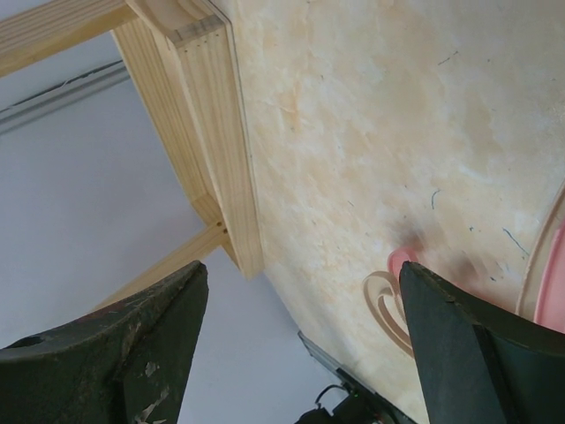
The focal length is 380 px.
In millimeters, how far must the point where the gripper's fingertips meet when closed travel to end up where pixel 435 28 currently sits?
116

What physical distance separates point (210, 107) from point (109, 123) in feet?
1.81

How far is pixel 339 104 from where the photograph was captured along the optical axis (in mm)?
252

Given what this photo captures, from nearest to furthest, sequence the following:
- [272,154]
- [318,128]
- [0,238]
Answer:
[318,128], [272,154], [0,238]

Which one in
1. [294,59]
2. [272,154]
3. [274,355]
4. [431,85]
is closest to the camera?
[431,85]

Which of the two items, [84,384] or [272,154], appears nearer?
[84,384]

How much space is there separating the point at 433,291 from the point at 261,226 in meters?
0.54

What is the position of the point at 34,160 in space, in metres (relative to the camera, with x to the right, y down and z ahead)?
(-0.489, -0.102, 0.797)

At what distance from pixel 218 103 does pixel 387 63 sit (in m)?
0.23

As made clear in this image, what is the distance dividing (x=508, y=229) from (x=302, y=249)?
1.153 ft

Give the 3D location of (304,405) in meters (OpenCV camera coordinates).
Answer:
(0.057, 0.501, 0.978)

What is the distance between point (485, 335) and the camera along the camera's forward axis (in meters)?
0.08

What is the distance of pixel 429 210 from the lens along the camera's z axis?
0.762 feet

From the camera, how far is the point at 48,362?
0.06 m

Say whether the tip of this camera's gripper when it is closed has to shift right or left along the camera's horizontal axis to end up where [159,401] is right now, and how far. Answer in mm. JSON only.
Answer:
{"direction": "left", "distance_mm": 42}

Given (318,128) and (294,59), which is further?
(318,128)

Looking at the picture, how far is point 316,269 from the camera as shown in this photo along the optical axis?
516 millimetres

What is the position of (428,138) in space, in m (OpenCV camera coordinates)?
(0.078, -0.039, 0.198)

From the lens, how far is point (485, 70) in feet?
0.49

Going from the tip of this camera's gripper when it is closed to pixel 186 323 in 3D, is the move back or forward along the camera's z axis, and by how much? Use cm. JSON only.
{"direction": "back", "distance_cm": 2.4}

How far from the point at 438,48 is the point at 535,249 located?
10.3 cm

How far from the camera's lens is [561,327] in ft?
0.55

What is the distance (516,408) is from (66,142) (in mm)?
908

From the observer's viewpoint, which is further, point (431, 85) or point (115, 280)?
point (115, 280)

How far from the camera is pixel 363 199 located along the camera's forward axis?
0.30 m

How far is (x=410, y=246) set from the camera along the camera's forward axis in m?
0.27

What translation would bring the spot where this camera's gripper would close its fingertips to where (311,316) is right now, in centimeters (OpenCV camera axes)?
(4.6, 17.7, 57.3)
